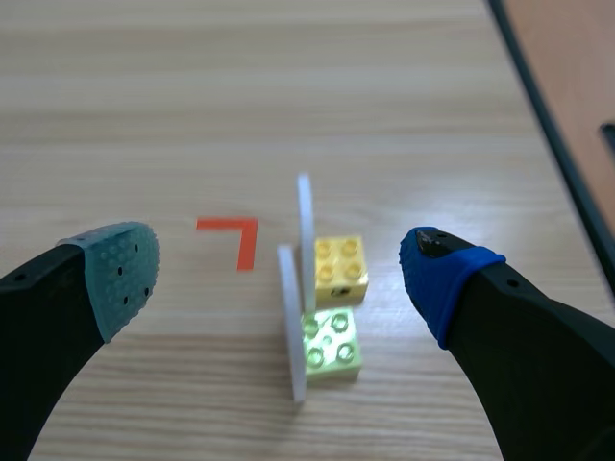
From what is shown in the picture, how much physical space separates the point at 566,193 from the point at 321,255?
184mm

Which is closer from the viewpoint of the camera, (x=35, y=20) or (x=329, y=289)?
(x=329, y=289)

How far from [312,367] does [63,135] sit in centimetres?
27.6

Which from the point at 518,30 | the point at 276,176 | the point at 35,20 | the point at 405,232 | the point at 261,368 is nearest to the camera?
the point at 261,368

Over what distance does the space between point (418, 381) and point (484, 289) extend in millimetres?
137

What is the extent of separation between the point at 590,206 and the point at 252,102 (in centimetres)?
26.6

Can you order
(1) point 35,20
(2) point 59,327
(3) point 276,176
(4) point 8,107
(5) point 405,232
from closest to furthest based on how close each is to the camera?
(2) point 59,327 → (5) point 405,232 → (3) point 276,176 → (4) point 8,107 → (1) point 35,20

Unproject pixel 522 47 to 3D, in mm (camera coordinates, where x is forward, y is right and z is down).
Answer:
(345, 194, -169)

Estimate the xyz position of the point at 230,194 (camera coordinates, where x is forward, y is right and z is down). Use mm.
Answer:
(270, -60, -25)

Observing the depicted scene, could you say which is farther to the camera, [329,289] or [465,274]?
[329,289]

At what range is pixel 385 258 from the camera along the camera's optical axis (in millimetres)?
240

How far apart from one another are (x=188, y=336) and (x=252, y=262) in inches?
2.28

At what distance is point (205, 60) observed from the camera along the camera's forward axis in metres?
0.349

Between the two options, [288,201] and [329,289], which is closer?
[329,289]

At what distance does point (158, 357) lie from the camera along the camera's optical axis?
8.38 inches

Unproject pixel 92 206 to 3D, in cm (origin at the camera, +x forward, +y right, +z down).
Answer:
(26.8, -15.8, -1.6)

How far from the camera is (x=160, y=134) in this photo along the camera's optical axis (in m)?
0.302

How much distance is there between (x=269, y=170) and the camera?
280 millimetres

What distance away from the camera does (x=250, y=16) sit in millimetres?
383

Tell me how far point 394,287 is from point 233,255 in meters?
0.104

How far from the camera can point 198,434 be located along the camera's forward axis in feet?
0.632

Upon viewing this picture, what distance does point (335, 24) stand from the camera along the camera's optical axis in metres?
0.372

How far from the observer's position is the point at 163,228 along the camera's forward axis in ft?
0.842
